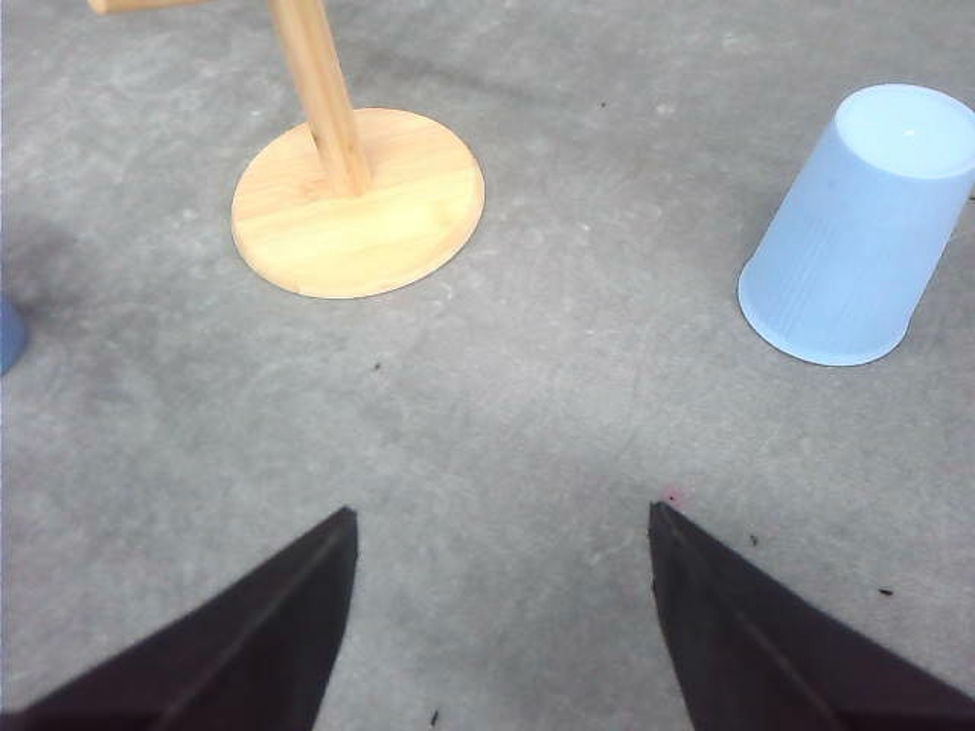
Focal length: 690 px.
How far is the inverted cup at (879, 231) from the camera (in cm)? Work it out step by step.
Real size ≈ 7.0 cm
Endpoints: (794, 182), (938, 265)
Size in pixels = √((938 − 794)² + (265 − 182)²) = 166 px
Depth = focal length × real size ÷ size in pixels = 690 × 7.0 ÷ 166 = 29.1 cm
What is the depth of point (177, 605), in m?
0.29
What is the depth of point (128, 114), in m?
0.48
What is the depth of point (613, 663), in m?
0.27
